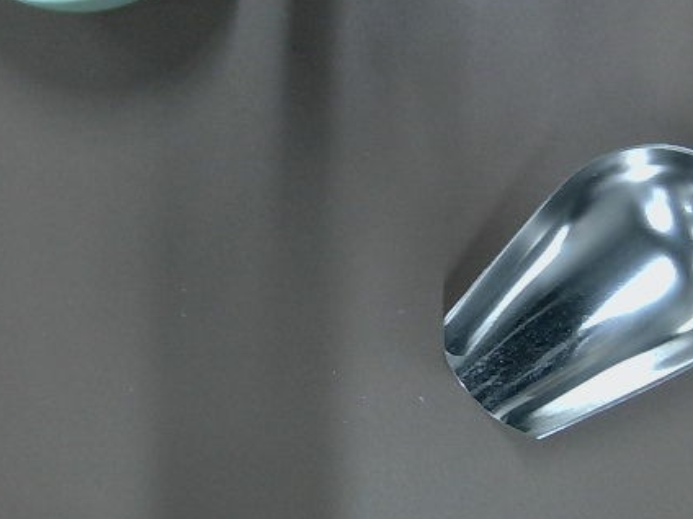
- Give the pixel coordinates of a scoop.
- (608, 289)
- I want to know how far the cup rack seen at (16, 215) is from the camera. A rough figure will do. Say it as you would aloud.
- Can't see any cup rack.
